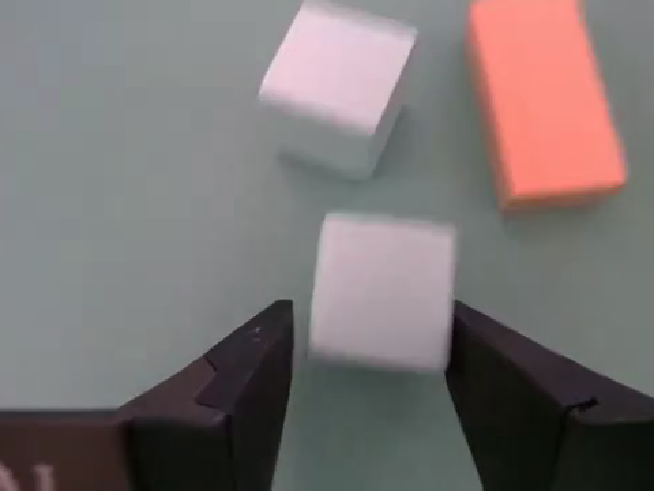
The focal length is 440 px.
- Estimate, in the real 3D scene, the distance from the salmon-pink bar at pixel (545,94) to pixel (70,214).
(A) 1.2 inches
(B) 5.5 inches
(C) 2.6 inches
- B
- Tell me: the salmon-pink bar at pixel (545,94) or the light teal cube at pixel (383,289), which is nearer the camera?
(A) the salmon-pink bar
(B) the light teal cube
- B
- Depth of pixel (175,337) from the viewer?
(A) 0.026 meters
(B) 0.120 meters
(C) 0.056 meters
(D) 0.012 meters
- B
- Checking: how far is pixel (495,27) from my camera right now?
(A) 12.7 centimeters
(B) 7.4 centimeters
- A
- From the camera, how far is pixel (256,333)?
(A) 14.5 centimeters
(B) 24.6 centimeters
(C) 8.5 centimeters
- C
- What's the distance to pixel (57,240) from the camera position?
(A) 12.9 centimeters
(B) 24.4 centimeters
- A
